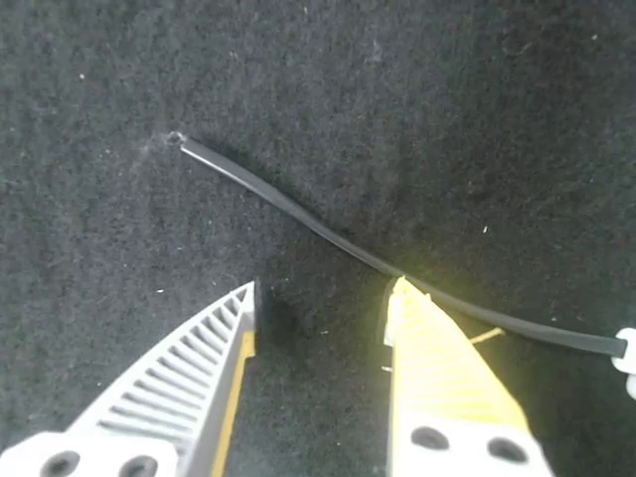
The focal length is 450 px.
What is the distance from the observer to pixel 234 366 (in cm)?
10.0

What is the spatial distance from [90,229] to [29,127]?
0.03 m

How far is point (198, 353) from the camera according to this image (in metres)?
0.10

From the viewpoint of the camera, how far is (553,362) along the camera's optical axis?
0.13 m

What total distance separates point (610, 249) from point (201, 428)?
0.12m

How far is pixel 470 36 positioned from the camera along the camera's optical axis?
0.13 meters

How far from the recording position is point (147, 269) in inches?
5.13

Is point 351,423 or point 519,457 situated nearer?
point 519,457

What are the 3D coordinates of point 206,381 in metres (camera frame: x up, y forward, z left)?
(-0.029, 0.089, 0.020)

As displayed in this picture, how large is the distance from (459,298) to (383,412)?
1.57 inches

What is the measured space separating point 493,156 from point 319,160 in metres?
0.05

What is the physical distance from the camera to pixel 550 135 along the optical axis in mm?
126

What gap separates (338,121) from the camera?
12.8cm

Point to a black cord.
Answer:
[298,214]

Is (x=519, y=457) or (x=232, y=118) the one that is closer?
(x=519, y=457)

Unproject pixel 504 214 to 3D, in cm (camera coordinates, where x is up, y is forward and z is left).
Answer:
(0.5, 12.8, -5.6)

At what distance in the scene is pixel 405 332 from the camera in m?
0.10
